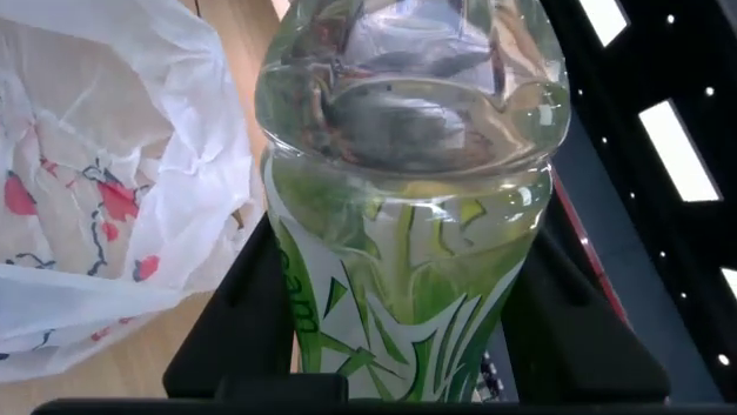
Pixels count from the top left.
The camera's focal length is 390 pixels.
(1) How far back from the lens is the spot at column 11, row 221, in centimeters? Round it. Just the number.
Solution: 23
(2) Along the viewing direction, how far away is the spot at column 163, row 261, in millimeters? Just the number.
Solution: 300
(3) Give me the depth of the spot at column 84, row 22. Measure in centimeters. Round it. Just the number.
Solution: 31
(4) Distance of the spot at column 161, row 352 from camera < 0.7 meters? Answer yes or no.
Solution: yes
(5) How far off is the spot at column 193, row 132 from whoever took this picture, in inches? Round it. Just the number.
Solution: 15
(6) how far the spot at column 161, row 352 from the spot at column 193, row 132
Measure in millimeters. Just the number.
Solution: 200
